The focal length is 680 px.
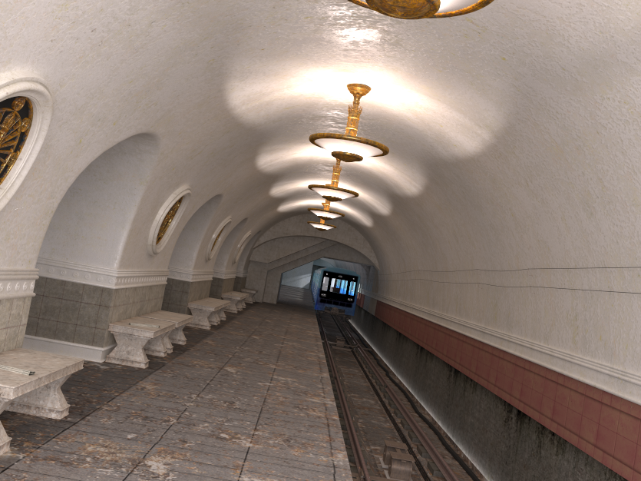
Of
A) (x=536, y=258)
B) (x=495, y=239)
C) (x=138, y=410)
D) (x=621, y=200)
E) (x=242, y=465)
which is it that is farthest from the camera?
(x=495, y=239)

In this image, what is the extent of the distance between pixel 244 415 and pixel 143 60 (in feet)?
12.5

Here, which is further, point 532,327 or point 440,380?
point 440,380

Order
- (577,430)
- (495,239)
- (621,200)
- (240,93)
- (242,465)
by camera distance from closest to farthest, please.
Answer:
(242,465) → (621,200) → (577,430) → (240,93) → (495,239)

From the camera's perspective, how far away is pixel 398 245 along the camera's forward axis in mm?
20384

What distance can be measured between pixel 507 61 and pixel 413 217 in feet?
31.6

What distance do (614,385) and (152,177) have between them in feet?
19.2

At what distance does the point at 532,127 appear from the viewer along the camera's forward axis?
6.89 metres

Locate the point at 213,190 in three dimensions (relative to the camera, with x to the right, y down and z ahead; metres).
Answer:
(-1.98, -0.94, 12.65)

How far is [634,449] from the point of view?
6.03 m

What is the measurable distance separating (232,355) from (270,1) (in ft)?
23.7

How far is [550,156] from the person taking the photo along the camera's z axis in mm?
6990

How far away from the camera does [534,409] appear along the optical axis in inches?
338

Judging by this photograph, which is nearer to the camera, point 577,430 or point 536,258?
point 577,430

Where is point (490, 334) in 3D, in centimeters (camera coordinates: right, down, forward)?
(275, 152, 1104)

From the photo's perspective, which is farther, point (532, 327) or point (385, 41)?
point (532, 327)

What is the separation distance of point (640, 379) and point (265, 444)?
342 cm

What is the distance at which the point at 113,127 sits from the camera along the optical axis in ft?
21.4

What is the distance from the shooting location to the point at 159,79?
6.38m

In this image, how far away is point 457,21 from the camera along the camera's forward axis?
580 cm

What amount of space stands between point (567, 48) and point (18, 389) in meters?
4.77

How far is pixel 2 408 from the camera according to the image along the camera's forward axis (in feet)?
15.8

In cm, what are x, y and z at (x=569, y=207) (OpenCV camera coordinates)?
(265, -35, 723)
